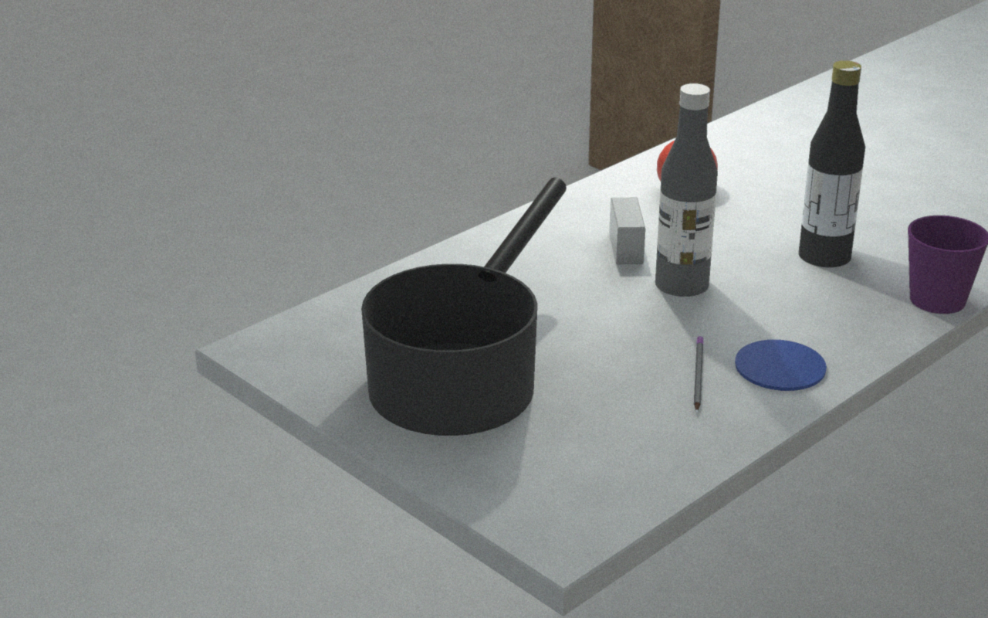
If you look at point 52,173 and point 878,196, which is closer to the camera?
point 878,196

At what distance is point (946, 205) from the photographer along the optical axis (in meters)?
1.890

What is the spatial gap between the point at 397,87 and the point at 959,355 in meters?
1.715

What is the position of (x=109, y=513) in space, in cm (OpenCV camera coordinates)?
(-61.2, 32.5, 246.0)

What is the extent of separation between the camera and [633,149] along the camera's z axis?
11.326 feet

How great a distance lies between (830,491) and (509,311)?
112.0cm

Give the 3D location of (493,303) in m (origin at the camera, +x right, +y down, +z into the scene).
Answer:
(0.000, -0.006, 1.570)

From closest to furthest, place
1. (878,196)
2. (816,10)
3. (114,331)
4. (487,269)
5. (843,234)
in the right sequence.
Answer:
(487,269), (843,234), (878,196), (114,331), (816,10)

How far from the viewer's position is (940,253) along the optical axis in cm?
161.7

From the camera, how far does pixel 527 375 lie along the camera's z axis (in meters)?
1.490

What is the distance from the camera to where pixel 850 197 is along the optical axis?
171.3 centimetres

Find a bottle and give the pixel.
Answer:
[687, 202]

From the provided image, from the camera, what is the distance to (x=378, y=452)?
4.746 feet

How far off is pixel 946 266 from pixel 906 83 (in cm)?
67.6

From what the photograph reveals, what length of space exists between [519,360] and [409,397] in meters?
0.110

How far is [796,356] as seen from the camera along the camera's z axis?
1.583 m

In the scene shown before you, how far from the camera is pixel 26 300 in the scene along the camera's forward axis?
119.90 inches
